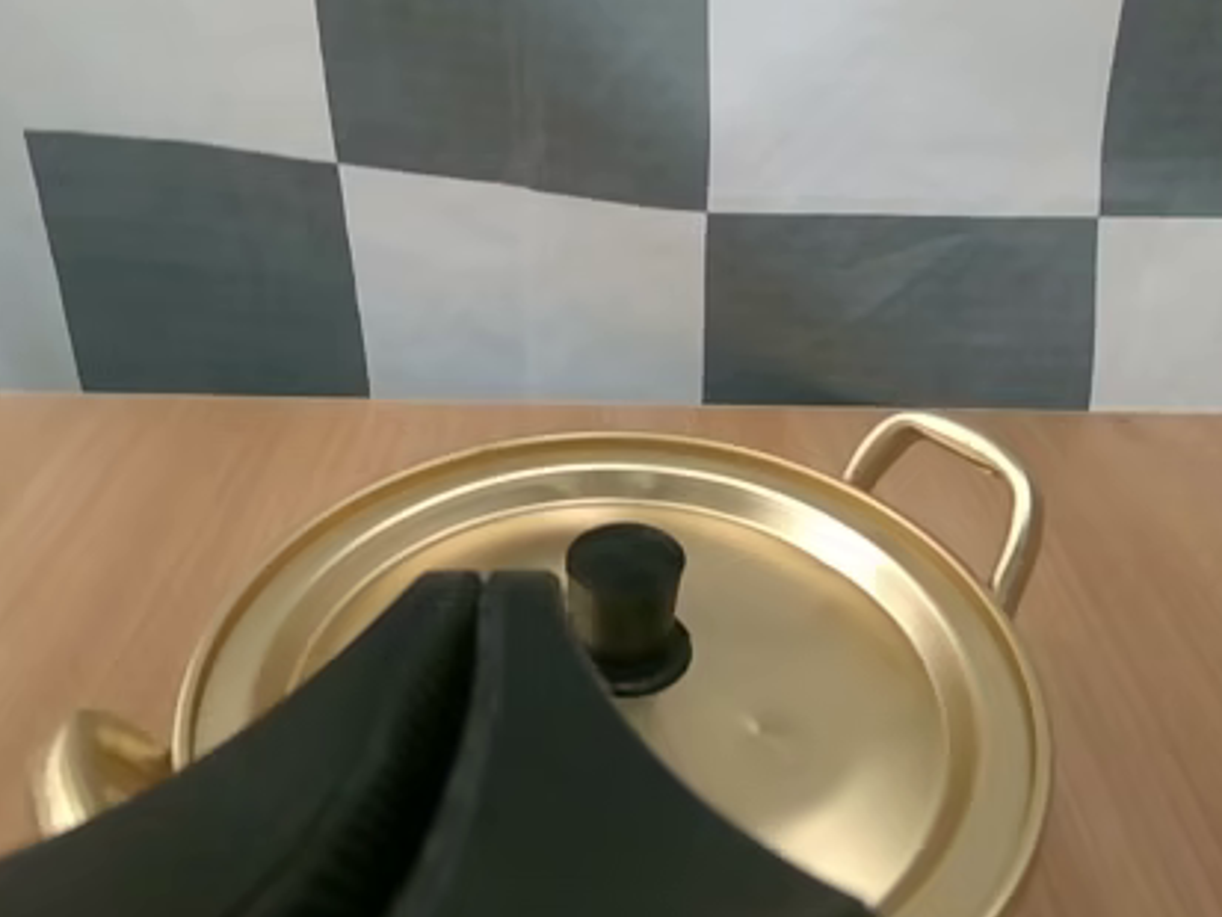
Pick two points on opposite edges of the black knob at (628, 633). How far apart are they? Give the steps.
Physical size ≈ 3.3 cm
Edge pixels: (621, 523), (633, 697)
Apparent size = √((633 - 621)² + (697 - 523)²) = 174 px
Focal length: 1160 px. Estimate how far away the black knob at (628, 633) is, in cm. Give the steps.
Distance from the camera = focal length × physical size / apparent size = 1160 × 3.3 / 174 = 22.0 cm
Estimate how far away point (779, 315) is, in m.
0.460
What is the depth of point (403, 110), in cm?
46.2
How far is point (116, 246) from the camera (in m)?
0.528
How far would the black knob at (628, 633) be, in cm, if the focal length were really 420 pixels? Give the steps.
Distance from the camera = focal length × physical size / apparent size = 420 × 3.3 / 174 = 8.0 cm
